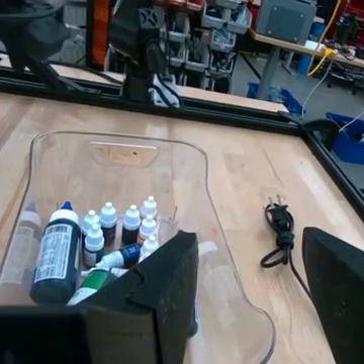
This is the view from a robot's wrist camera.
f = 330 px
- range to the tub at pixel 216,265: 362 millimeters.
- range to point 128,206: 414 millimeters.
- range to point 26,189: 409 millimeters.
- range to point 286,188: 517 millimeters.
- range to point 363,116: 3139 millimeters.
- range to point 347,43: 2551 millimeters.
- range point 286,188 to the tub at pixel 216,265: 219 millimeters.
